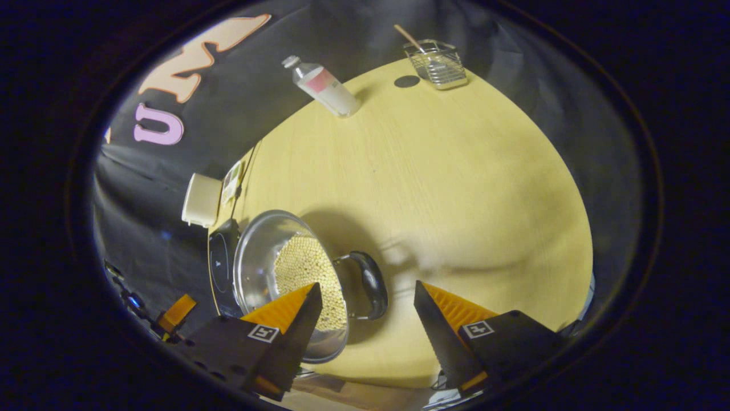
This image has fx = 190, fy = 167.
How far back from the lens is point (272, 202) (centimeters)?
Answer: 35.8
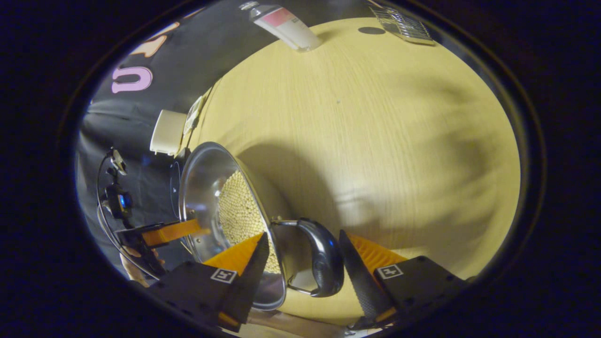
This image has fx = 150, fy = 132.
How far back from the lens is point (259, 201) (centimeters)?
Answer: 11.3
